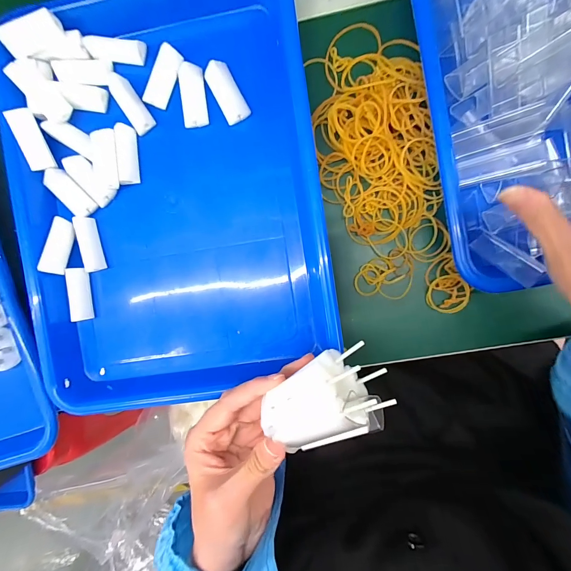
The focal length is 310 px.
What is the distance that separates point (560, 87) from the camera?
212mm

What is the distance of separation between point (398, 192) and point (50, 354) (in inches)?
12.56

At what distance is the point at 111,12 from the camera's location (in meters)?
0.28

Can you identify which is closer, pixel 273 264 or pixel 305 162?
pixel 305 162

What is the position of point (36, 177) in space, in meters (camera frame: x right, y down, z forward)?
(-0.213, -0.092, 0.267)

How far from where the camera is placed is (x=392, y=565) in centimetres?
17.1

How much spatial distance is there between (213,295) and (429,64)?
0.798 feet

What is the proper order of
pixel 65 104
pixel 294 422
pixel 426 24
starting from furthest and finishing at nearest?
pixel 65 104
pixel 426 24
pixel 294 422

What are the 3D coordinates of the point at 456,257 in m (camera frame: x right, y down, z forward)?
(0.129, -0.021, 0.237)

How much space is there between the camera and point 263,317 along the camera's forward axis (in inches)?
10.55

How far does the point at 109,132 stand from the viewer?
259 mm

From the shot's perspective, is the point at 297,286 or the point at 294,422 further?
the point at 297,286

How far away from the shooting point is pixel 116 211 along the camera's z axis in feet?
0.90

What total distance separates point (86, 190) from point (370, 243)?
24.7cm

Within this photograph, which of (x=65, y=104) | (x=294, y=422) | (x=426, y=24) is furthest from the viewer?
(x=65, y=104)

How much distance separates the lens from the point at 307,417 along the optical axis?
17.2cm

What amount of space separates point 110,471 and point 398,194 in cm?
94.5

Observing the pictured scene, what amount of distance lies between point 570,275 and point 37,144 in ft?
1.30

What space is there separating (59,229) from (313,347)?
0.774 ft

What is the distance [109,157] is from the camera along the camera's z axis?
10.29 inches

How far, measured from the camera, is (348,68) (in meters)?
0.26

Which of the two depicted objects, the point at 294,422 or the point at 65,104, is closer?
the point at 294,422

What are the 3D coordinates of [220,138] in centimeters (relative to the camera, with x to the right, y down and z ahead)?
(-5.5, -12.4, 26.4)
